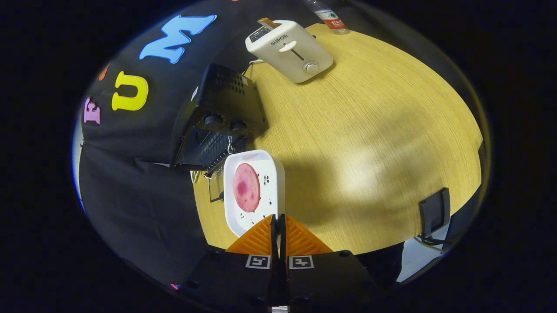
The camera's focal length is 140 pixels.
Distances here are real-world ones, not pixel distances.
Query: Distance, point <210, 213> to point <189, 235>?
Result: Roughly 42.4 cm in a straight line.
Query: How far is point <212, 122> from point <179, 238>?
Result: Just about 90.3 cm.
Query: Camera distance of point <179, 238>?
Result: I'd estimate 60.1 cm.
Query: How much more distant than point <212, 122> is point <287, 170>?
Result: Roughly 5.1 cm farther from the camera.
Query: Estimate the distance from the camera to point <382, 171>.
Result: It's about 18.3 cm away.
